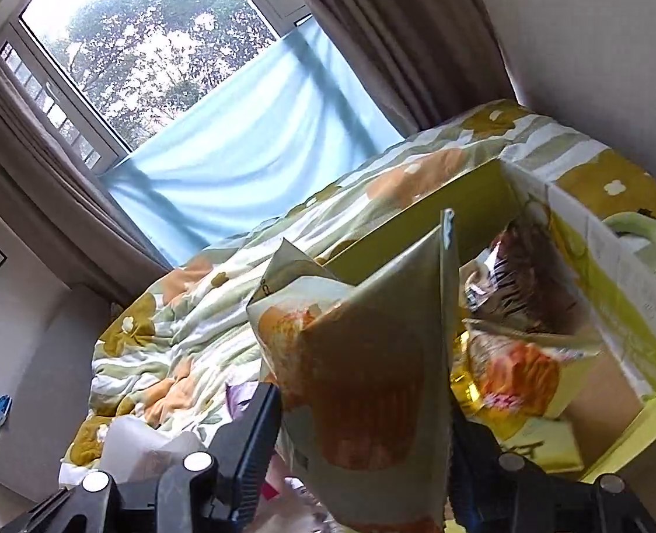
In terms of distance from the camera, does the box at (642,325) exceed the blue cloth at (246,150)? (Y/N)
N

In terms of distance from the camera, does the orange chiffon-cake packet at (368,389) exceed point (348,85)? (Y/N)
N

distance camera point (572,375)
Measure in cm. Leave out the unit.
20

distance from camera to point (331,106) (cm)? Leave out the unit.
135

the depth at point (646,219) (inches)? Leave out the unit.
17

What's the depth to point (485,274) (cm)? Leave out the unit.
29

